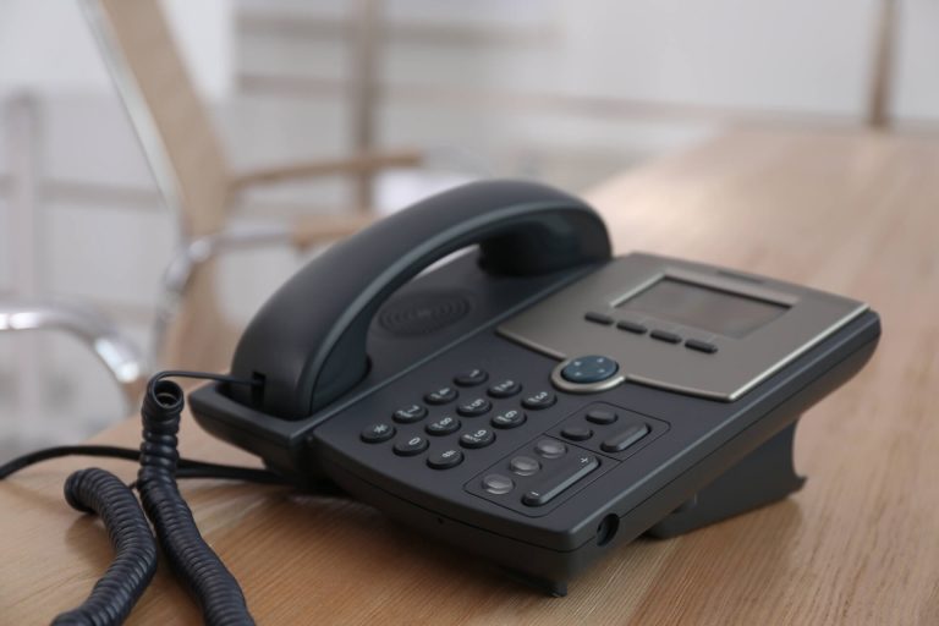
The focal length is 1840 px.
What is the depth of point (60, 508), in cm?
66.6
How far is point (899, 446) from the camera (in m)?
0.741
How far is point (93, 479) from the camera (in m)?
0.655
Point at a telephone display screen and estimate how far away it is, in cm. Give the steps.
Location: (704, 307)
Opposite edges: (618, 305), (784, 312)
Size in pixels = √((784 - 618)² + (312 - 305)²) = 166 px
True size ≈ 6.3 cm
Distance from the camera = focal length · true size / size in pixels = 1840 · 6.3 / 166 = 69.8 cm
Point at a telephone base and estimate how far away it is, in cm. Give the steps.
Location: (739, 488)
Opposite edges: (655, 537), (791, 456)
Size in pixels = √((791 - 655)² + (537 - 456)²) = 158 px
True size ≈ 5.7 cm
Distance from the camera = focal length · true size / size in pixels = 1840 · 5.7 / 158 = 66.4 cm
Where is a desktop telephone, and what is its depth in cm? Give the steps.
Location: (533, 382)
Opposite edges: (196, 391), (836, 386)
Size in pixels = √((836 - 196)² + (391 - 386)²) = 640 px
True size ≈ 23.1 cm
Distance from the camera = focal length · true size / size in pixels = 1840 · 23.1 / 640 = 66.4 cm
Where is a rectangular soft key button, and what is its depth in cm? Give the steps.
Location: (560, 479)
Opposite edges: (523, 504), (594, 456)
Size in pixels = √((594 - 523)² + (504 - 456)²) = 86 px
True size ≈ 2.8 cm
Distance from the camera = focal length · true size / size in pixels = 1840 · 2.8 / 86 = 59.9 cm
